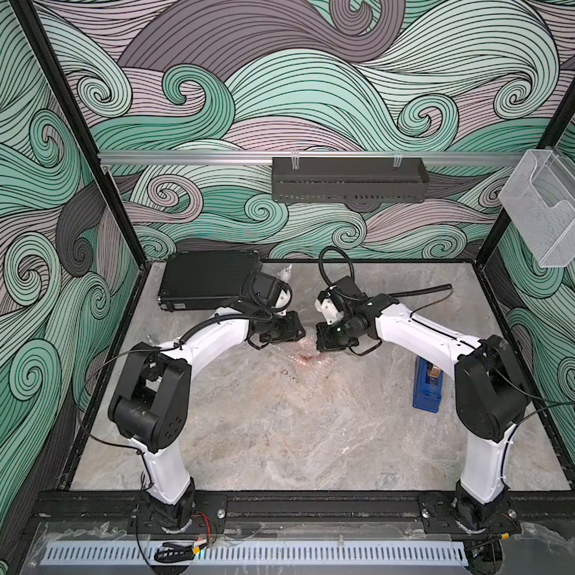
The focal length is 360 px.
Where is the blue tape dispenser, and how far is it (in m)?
(427, 394), 0.858 m
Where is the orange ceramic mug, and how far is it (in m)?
(304, 357), 0.882 m
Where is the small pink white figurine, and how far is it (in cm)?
(285, 274), 109.8 cm
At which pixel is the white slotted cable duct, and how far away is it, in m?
(54, 552), 0.709 m
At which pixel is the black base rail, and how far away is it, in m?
(55, 513), 0.761 m
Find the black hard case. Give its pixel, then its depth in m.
(195, 274), 1.134 m
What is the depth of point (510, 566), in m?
0.691
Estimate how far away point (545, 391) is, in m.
0.965
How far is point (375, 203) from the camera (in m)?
1.118
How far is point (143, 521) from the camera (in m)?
0.737
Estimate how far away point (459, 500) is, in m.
0.685
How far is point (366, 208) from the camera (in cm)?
112.8
